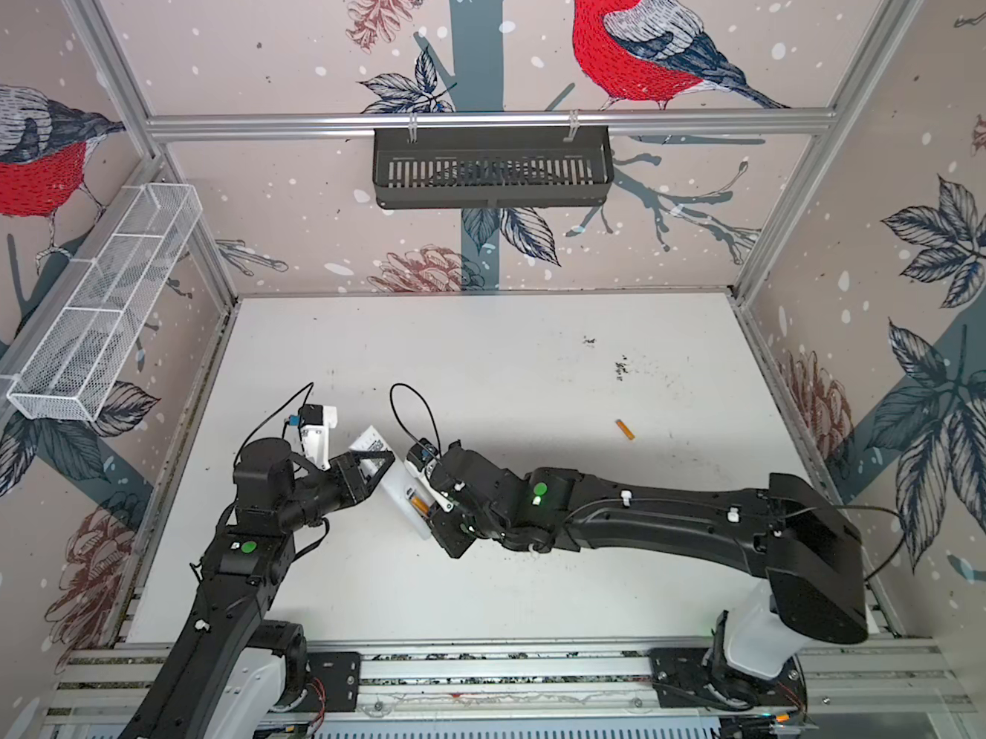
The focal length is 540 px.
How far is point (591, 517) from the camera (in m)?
0.530
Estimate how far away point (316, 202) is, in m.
1.121
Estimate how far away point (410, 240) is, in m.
1.193
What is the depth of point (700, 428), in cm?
101.5
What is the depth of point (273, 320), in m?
1.228
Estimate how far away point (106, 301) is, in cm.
81.4
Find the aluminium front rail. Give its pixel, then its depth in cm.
(481, 679), 75.9 cm
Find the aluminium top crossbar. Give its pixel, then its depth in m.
(565, 124), 0.942 m
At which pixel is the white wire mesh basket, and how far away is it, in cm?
(110, 291), 82.7 cm
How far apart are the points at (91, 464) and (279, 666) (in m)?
0.464
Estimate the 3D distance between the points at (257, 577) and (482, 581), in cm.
39.3
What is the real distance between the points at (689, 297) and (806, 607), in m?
0.899
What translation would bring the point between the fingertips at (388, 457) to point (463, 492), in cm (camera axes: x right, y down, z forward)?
10.7, -0.6, -20.3
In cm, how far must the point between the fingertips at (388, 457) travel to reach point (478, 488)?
23.6
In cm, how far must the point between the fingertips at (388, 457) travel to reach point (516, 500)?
24.5
